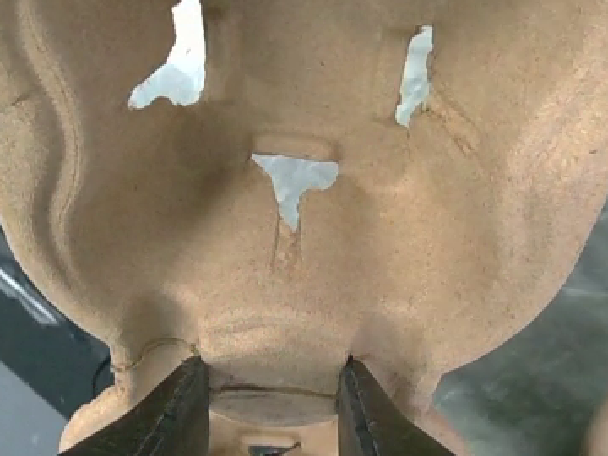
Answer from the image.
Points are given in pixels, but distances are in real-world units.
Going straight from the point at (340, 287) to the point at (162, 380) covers 4.1 cm.
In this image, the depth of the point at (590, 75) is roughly 10.3 cm.
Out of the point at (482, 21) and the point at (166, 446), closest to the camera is the point at (166, 446).
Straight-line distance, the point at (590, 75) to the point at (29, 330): 35.9 cm.
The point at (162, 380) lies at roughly 12.7 cm from the camera.
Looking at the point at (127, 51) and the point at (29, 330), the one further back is the point at (29, 330).
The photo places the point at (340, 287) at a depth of 13.8 cm.
